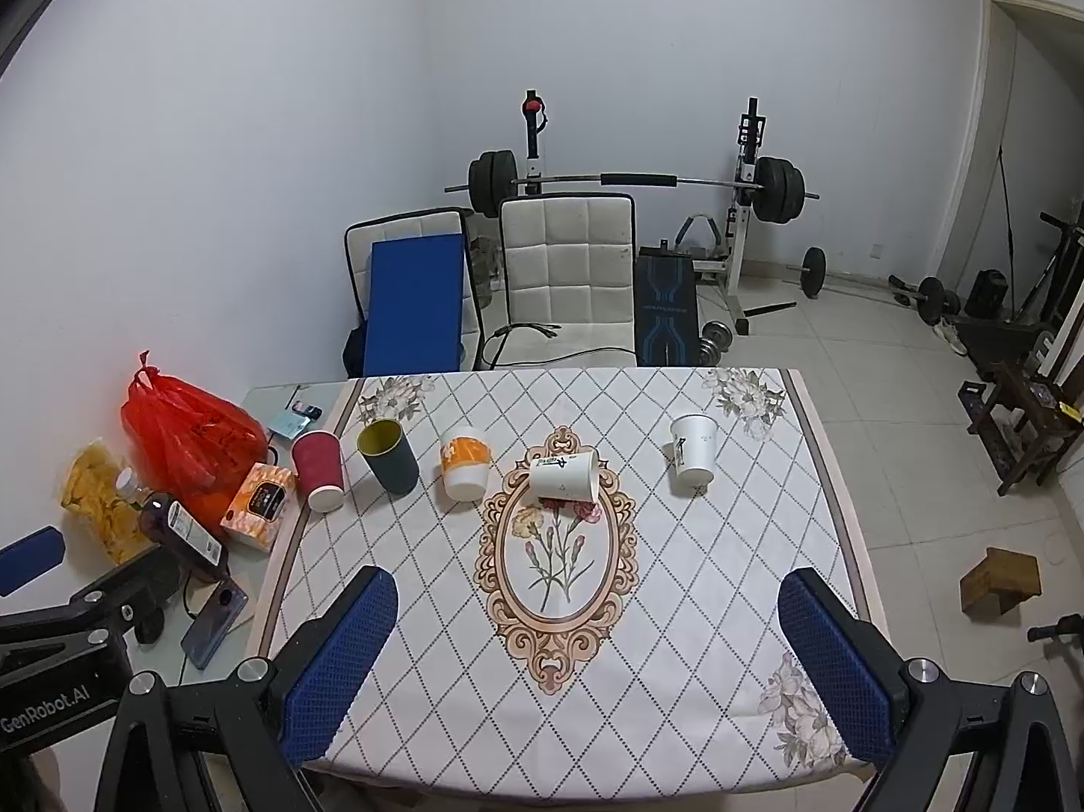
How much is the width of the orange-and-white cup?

0.071m

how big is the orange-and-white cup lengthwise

0.112m

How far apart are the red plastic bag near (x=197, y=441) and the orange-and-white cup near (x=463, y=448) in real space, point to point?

0.486m

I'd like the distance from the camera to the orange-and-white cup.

0.646m

